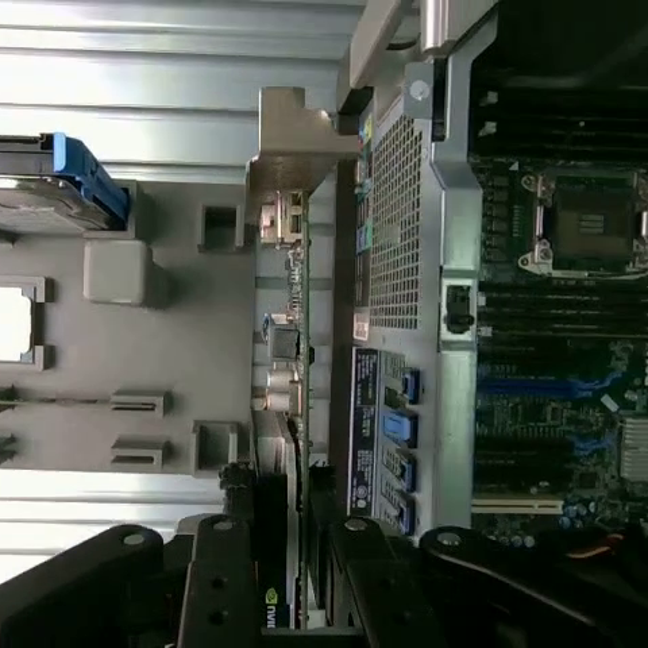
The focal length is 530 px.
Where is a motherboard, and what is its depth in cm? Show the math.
Location: (578, 408)
Endpoints: (577, 168), (577, 528)
Apparent size = 528 - 168 = 360 px
Physical size ≈ 25.2 cm
Depth = focal length · physical size / apparent size = 530 · 25.2 / 360 = 37.1 cm
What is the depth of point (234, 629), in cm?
7.1
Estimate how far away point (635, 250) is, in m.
0.369
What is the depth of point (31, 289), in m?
0.364
